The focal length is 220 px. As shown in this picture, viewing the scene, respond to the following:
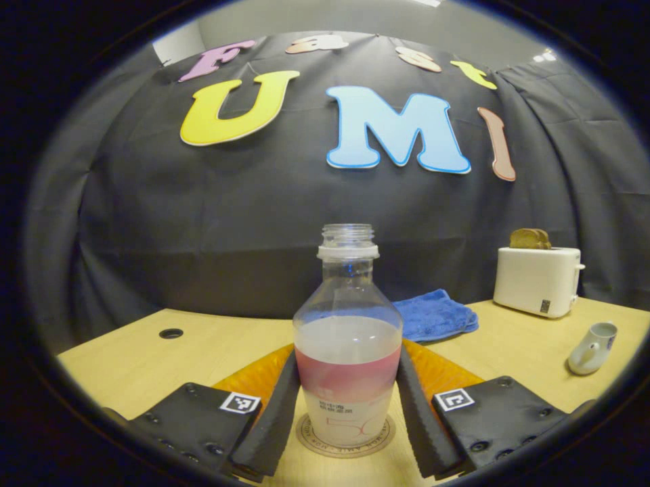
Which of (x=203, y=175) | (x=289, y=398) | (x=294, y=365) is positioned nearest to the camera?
(x=289, y=398)

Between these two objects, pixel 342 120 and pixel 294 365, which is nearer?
pixel 294 365

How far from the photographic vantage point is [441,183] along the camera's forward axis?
44.8cm

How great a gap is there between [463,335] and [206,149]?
2.368 ft

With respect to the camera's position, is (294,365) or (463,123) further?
(463,123)

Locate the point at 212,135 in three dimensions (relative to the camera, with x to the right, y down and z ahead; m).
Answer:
(-0.290, -0.311, 0.434)

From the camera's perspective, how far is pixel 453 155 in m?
0.450

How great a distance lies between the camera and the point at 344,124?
17.54 inches

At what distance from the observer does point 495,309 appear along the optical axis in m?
0.379

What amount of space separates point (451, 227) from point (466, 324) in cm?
25.9

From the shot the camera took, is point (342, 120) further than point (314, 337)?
Yes

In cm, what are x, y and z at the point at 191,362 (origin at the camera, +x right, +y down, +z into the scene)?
(-22.2, 21.4, 25.0)

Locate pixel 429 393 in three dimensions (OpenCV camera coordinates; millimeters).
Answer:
(46, 78, 66)

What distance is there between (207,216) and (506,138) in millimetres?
946

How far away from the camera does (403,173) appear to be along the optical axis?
0.448 m

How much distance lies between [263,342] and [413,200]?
1.485 ft

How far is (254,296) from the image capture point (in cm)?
44.8

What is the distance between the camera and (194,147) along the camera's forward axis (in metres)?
0.432

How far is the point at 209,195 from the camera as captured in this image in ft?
1.417

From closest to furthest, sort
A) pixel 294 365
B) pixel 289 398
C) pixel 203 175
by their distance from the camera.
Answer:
pixel 289 398 < pixel 294 365 < pixel 203 175

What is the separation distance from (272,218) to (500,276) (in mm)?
559

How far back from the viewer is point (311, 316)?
107 mm
